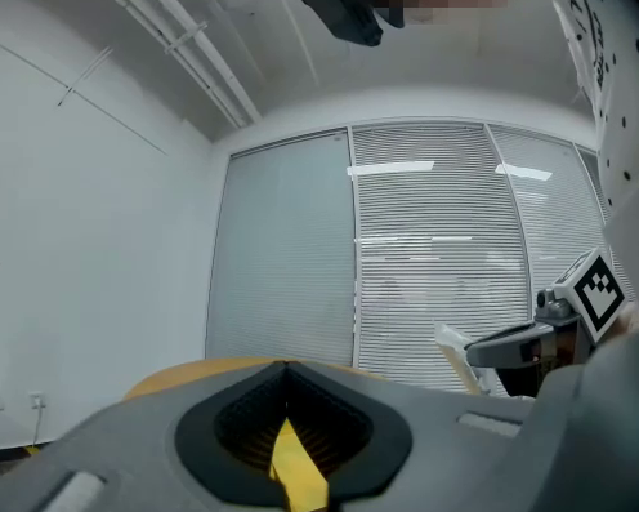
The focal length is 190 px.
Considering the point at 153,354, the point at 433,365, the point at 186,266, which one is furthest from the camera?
the point at 186,266

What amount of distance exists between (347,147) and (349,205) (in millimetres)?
426

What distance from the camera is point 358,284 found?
1020mm

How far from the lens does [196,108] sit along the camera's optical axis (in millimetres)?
1479

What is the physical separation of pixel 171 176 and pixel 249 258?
3.279 ft

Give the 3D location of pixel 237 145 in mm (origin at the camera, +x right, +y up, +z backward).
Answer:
(-659, 953, -1436)

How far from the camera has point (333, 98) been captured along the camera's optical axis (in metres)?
1.33

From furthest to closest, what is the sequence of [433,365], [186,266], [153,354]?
[186,266], [153,354], [433,365]

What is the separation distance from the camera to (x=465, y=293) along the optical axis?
908 millimetres

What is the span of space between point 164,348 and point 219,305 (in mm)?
586

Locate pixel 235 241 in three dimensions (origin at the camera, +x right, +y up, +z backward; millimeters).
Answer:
(-572, 103, -1243)

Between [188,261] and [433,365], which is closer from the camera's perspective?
[433,365]

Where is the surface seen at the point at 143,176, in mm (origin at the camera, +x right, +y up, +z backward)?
(-1215, 600, -995)

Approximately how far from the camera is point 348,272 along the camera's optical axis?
1.05 m

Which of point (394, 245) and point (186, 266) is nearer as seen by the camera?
point (394, 245)

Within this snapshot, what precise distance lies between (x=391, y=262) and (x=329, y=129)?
996mm

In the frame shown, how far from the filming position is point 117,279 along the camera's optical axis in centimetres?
80.9

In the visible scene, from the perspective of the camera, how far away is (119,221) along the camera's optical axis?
83.2 centimetres

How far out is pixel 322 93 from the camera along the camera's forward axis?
4.475 ft

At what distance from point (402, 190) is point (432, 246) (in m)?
0.36

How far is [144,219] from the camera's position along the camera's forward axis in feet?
3.34

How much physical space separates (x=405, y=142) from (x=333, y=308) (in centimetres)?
111.6

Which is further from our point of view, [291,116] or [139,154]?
[291,116]
